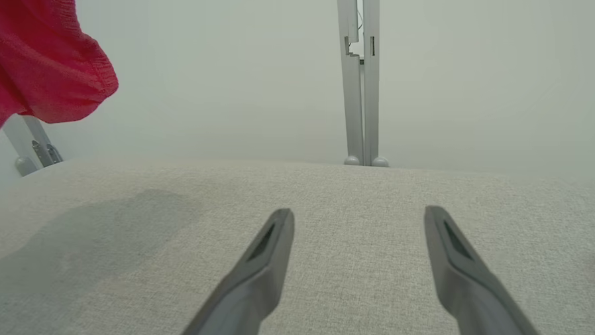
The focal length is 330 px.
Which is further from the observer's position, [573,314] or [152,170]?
[152,170]

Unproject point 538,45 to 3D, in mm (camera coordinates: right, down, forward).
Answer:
(428, -220, 535)

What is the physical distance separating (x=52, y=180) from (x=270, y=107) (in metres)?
0.431

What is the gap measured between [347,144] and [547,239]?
0.522m

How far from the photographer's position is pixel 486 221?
1.016ft

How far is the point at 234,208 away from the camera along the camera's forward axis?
1.284 feet

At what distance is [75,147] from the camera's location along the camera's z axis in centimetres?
110.5

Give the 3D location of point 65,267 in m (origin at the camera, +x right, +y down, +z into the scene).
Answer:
(-0.225, 0.098, 0.341)

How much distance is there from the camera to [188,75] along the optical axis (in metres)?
0.837

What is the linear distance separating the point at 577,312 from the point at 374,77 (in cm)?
55.6

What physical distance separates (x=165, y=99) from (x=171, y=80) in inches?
2.34

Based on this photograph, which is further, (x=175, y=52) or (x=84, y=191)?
(x=175, y=52)

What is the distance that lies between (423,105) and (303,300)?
1.753ft

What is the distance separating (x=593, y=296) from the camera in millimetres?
215

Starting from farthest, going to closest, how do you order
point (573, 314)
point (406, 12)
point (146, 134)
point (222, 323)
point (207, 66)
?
point (146, 134)
point (207, 66)
point (406, 12)
point (573, 314)
point (222, 323)

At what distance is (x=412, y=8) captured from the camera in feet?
1.946

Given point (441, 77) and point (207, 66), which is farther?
point (207, 66)

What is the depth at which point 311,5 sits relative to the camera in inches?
25.94

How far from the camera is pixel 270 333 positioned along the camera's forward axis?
23.8 cm

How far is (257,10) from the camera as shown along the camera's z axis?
0.703 metres

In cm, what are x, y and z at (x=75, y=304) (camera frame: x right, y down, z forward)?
(-18.9, 11.8, 29.5)

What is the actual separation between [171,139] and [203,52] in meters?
0.276

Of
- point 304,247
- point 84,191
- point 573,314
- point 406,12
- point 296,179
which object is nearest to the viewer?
point 573,314
